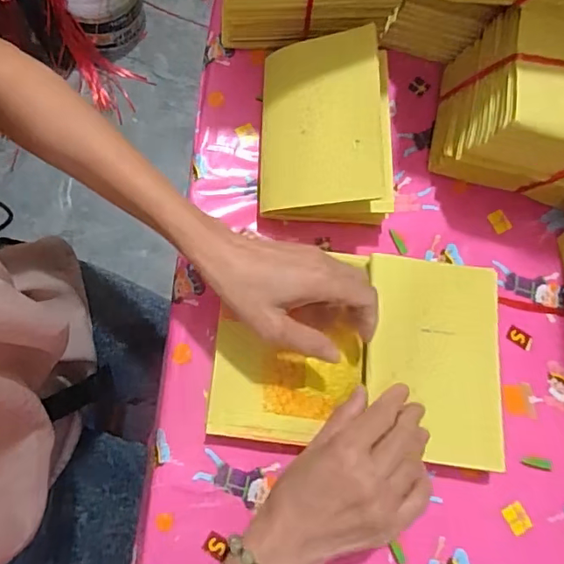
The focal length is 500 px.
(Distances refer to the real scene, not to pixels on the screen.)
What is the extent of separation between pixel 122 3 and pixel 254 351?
1.016 metres

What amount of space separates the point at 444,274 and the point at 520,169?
0.367 ft

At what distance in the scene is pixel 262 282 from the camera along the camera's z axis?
1.154 feet

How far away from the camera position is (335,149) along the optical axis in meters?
0.413

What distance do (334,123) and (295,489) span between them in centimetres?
28.1

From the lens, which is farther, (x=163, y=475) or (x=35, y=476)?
(x=163, y=475)

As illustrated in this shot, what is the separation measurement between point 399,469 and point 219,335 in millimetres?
162

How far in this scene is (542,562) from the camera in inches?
18.52

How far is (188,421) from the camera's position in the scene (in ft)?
1.457

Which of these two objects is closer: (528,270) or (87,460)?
(528,270)

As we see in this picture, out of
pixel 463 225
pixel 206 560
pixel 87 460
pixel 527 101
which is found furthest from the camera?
pixel 87 460

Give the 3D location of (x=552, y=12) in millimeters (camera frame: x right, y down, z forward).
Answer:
(208, -212, 377)

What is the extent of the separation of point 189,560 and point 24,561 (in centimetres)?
22.3

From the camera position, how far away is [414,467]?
403 mm

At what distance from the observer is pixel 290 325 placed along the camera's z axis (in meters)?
0.367

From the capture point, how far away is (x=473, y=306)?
45.0 centimetres

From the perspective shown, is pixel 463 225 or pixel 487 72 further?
pixel 463 225

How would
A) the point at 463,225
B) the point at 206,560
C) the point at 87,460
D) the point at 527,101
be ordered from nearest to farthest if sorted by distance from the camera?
the point at 527,101 < the point at 206,560 < the point at 463,225 < the point at 87,460

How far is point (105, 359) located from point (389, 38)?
0.479 m

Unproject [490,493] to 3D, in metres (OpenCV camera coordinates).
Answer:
(0.167, 0.165, 0.472)

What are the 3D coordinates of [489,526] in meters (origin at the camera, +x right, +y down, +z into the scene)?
(0.163, 0.189, 0.470)

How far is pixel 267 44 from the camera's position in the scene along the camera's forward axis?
18.89 inches

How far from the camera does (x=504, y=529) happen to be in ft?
1.541
